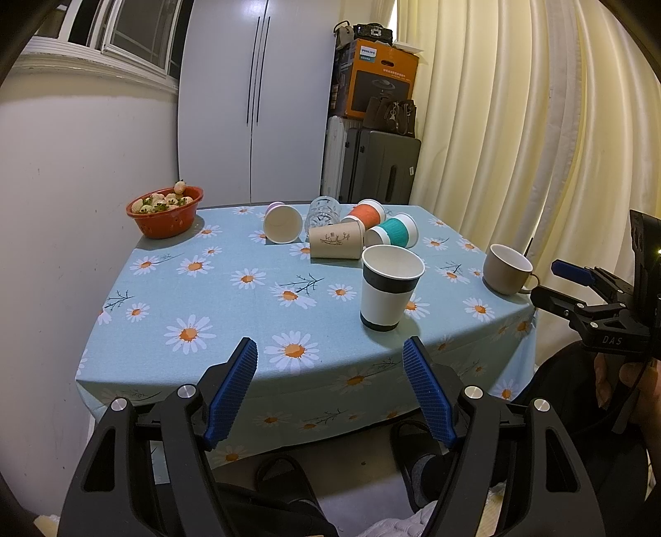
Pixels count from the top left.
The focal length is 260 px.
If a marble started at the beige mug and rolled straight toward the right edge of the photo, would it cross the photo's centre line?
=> no
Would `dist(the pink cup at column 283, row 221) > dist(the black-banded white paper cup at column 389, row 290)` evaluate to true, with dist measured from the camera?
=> yes
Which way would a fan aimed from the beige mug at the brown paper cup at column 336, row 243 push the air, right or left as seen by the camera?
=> left
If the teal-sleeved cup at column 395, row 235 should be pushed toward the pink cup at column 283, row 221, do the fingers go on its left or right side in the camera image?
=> right
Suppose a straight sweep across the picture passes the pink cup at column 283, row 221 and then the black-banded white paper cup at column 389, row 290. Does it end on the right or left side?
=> right
